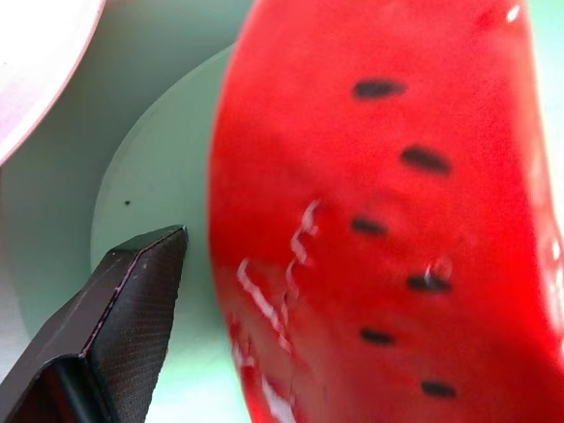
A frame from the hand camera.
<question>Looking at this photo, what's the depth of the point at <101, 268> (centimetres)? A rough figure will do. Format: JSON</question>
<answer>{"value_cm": 7}</answer>
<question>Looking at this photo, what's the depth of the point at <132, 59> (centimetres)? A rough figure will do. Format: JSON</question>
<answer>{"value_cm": 11}</answer>
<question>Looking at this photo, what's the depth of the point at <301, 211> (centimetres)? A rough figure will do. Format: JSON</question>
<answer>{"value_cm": 7}</answer>
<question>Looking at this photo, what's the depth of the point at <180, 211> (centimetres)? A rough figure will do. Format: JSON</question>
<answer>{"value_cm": 11}</answer>
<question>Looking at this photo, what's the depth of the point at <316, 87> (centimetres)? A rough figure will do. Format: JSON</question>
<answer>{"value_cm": 6}</answer>
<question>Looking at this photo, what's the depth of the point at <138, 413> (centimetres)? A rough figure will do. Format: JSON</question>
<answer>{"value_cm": 7}</answer>
